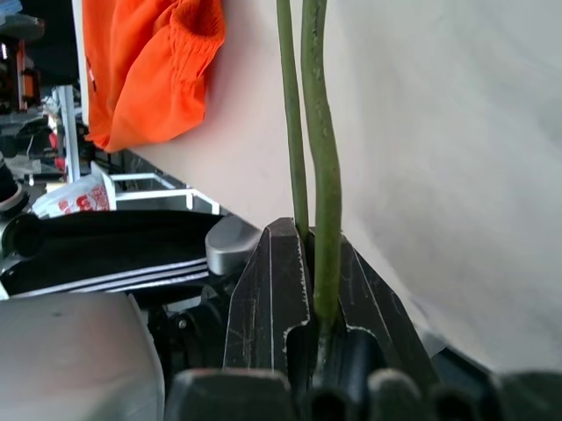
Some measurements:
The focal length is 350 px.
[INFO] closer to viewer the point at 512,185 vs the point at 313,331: The point at 313,331.
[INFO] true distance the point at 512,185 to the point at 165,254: 80.5cm.
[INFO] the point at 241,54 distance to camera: 17.8cm.
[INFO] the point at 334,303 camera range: 6.3cm.
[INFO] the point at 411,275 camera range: 11.0cm.
